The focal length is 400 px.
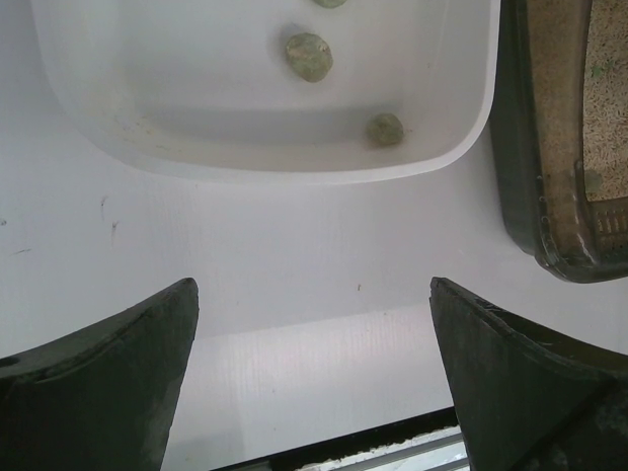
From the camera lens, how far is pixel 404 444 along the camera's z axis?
1.230 ft

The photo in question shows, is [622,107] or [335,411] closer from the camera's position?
[335,411]

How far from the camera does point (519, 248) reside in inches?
15.49

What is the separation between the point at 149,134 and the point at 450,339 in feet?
0.80

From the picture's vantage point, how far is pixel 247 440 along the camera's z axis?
12.83 inches

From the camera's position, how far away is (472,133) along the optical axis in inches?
10.68

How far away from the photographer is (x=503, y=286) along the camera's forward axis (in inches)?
15.45

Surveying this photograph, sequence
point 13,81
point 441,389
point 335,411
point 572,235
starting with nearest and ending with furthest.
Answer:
point 13,81 → point 572,235 → point 335,411 → point 441,389

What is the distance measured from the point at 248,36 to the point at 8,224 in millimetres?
210

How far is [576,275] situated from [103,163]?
382 mm

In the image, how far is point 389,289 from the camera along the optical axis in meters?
0.35

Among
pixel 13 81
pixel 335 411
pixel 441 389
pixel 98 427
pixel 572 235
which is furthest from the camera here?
pixel 441 389

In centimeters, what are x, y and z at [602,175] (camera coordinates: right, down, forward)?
(28.8, -6.0, 38.6)

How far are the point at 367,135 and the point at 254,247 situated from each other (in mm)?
130

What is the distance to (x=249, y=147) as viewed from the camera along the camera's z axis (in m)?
0.30

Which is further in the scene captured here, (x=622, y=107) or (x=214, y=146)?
(x=622, y=107)

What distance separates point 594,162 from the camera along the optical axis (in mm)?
382

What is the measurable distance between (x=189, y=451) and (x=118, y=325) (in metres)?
0.27

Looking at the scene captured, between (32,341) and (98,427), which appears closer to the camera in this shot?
(98,427)

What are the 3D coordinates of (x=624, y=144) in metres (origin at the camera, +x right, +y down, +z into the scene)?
(0.320, -0.094, 0.398)

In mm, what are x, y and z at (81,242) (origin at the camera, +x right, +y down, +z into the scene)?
(-162, 5, 275)

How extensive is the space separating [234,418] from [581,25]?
392 mm

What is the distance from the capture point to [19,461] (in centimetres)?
6.6
